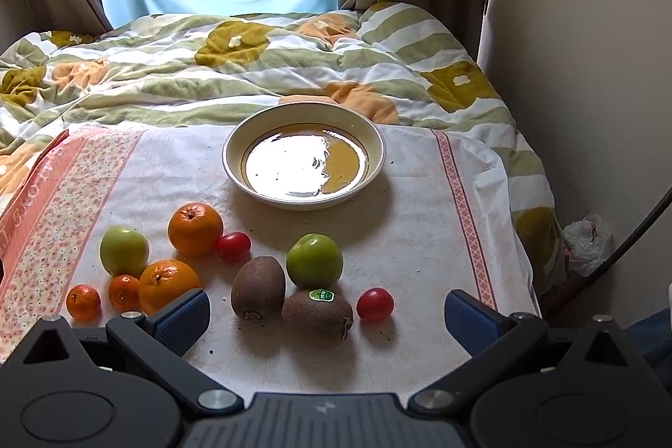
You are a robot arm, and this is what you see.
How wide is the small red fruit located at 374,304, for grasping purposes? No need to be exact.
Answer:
Around 3 cm across.
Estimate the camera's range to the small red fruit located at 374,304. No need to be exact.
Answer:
Roughly 31 cm.
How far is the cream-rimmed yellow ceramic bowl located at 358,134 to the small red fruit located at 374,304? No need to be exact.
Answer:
Just about 25 cm.
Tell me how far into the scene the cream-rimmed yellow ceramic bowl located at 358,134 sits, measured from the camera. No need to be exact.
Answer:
I'd say 49 cm.
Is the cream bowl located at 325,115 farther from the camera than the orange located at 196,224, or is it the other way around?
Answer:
the cream bowl
